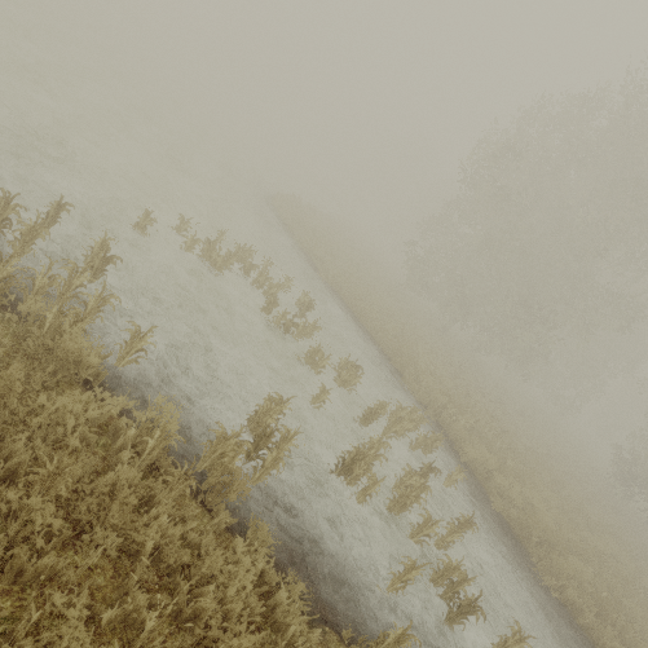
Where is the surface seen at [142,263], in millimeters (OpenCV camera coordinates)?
(-3896, -1296, 8769)

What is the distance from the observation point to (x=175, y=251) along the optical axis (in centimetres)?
1050

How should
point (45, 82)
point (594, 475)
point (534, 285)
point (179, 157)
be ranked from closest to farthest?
1. point (45, 82)
2. point (179, 157)
3. point (534, 285)
4. point (594, 475)

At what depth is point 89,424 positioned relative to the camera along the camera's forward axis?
4.31 meters

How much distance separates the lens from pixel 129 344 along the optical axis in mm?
5459

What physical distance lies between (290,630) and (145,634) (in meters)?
1.47

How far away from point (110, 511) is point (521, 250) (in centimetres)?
2517

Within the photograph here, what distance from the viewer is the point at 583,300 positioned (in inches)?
932

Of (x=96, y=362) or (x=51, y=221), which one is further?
(x=51, y=221)

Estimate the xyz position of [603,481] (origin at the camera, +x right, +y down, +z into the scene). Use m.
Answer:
(18.26, 10.38, 27.60)

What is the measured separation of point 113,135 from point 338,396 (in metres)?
12.2

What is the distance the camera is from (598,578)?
1148 centimetres

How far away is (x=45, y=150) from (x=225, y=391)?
7.62m

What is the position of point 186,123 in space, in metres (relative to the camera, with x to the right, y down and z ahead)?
(-8.95, -13.00, 26.90)

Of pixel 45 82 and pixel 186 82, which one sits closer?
pixel 45 82

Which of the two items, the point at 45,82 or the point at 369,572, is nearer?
the point at 369,572

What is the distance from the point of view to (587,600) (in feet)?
33.5

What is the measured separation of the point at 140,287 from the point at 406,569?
6625 millimetres

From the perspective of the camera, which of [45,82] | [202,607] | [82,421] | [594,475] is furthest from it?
[594,475]

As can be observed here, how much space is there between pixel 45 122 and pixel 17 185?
491cm

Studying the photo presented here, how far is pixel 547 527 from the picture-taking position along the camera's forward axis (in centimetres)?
1148

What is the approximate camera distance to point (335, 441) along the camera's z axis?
8644mm

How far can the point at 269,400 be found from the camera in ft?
21.2
